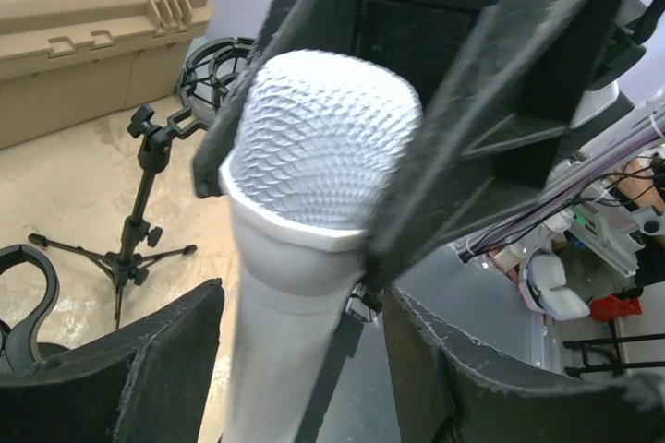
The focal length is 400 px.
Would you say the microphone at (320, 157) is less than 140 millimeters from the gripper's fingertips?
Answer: yes
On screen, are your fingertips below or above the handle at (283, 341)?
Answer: above
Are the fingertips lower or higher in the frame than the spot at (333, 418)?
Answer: higher
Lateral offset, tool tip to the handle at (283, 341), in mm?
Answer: left 4 millimeters
